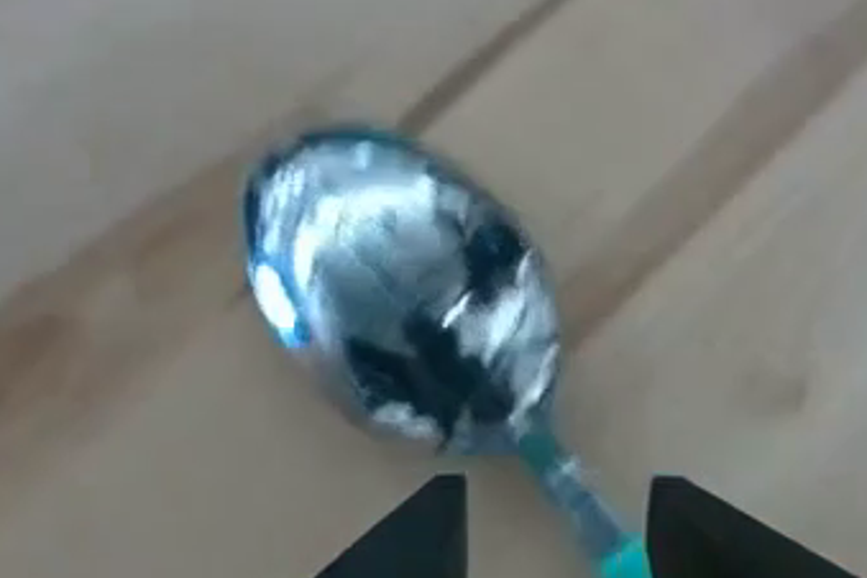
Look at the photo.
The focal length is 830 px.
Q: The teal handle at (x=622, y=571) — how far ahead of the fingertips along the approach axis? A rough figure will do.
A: ~24 millimeters
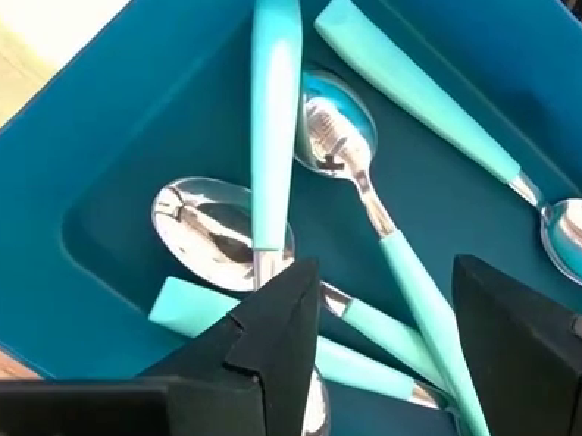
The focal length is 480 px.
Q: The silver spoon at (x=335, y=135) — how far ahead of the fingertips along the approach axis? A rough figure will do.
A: ~96 millimeters
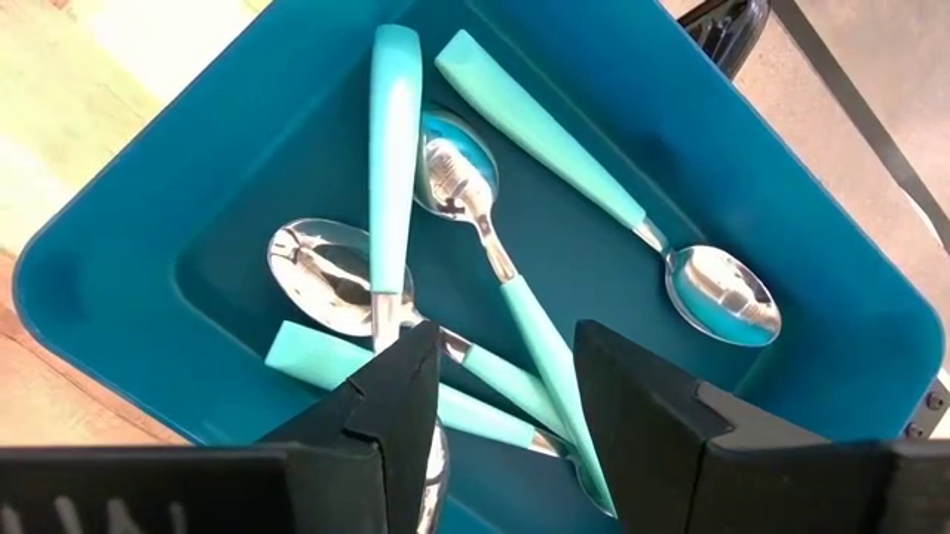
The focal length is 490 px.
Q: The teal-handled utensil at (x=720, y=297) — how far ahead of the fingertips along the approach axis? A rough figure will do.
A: ~102 millimeters
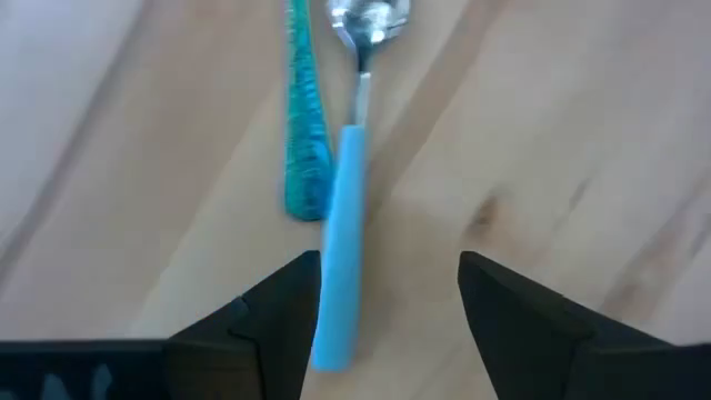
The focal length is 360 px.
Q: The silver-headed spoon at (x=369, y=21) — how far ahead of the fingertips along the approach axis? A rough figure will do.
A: ~47 millimeters
